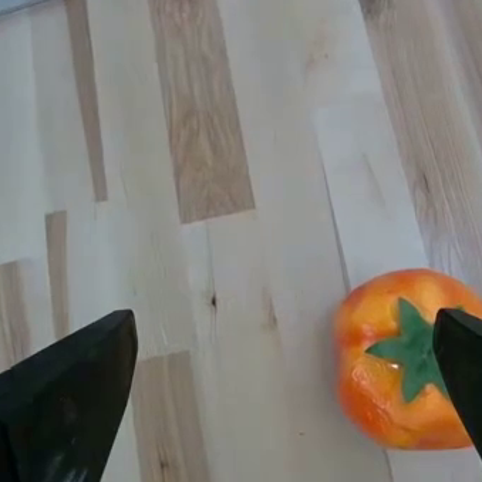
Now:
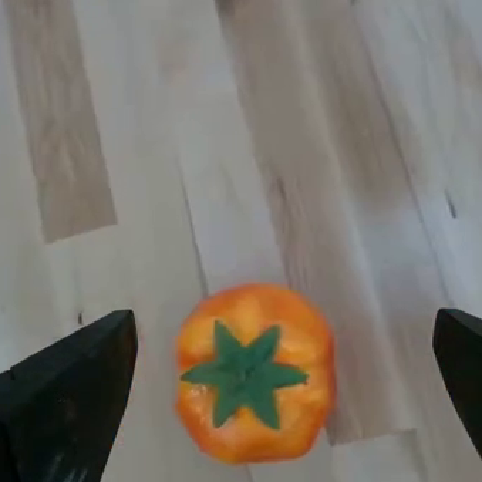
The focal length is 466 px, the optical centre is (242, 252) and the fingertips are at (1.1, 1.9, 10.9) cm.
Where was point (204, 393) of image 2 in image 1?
[392, 368]
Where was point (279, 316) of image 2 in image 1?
[457, 299]
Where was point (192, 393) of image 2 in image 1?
[361, 370]
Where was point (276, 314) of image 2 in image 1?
[454, 297]
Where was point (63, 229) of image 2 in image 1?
[199, 211]
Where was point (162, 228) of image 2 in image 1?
[302, 216]
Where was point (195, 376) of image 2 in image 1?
[381, 350]
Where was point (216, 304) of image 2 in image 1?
[390, 284]
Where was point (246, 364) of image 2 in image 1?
[428, 344]
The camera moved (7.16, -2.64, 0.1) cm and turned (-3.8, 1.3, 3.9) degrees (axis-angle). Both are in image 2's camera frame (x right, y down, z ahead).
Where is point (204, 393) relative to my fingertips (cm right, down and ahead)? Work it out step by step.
Match in image 1: (392, 368)
Lens distortion: small
Corrected for the turn = (392, 368) rotated by (3.8, -1.3, -3.9) degrees = (385, 325)
Disparity in x = 385 - 204 = 181 px
Pixels from centre = 385 - 242 = 143 px
Depth = (focal length × move right - pixels from centre × move ahead) / disparity = (466 × 7.16 - 143 × 0.1) / 181 = (3336.56 - 14.3) / 181 = 3322.26 / 181 = 18.4 cm
Right of the camera = (x - centre x) × depth / focal length = (204 - 242) × 18.4 / 466 = -1.5 cm
Down from the camera = (y - centre y) × depth / focal length = (393 - 252) × 18.4 / 466 = 5.6 cm
From the fingertips = (right, down, depth) - fingertips = (-1.5, 5.6, 18.4) - (1.1, 1.9, 10.9) = (-2.6, 3.7, 7.5) cm
Between the fingers? no
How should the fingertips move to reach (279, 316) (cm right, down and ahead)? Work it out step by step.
Match in image 1: (457, 299)
Lens distortion: small
Corrected for the turn = (457, 299) rotated by (3.8, -1.3, -3.9) degrees = (445, 253)
Disparity in x = 445 - 279 = 166 px
Pixels from centre = 445 - 242 = 203 px
Depth = (focal length × move right - pixels from centre × move ahead) / disparity = (466 × 7.16 - 203 × 0.1) / 166 = (3336.56 - 20.3) / 166 = 3316.26 / 166 = 20.0 cm
Right of the camera = (x - centre x) × depth / focal length = (279 - 242) × 20.0 / 466 = 1.6 cm
Down from the camera = (y - centre y) × depth / focal length = (316 - 252) × 20.0 / 466 = 2.7 cm
From the fingertips = (right, down, depth) - fingertips = (1.6, 2.7, 20.0) - (1.1, 1.9, 10.9) = (0.5, 0.8, 9.1) cm
Between the fingers? no
